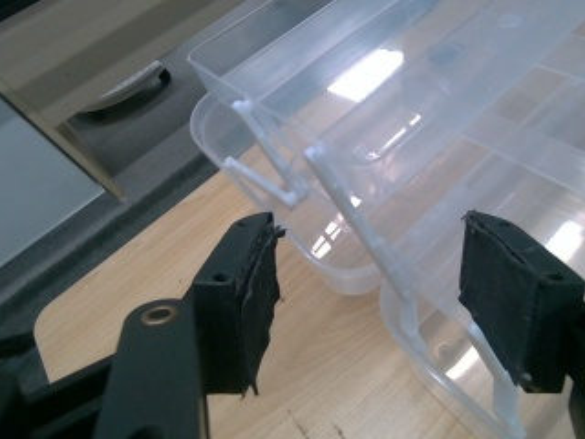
- How far is the point at (106, 189) from me, looking through this camera?
- About 1.406 meters from the camera.
- is the camera less than 0.14 meters away from the point at (563, 326)
Reply YES or NO.
- YES.
- Is the point at (242, 353) or is the point at (74, 150) the farther one from the camera?
- Farther: the point at (74, 150)
- Who's closer to the camera, the point at (331, 289) or the point at (119, 392)?
- It looks like the point at (119, 392) is nearer.
- Distance of the point at (348, 300) from the lens?
- I'd say 0.333 meters.
- What distance separates the point at (242, 353) from the point at (331, 289)?
- 0.272 meters
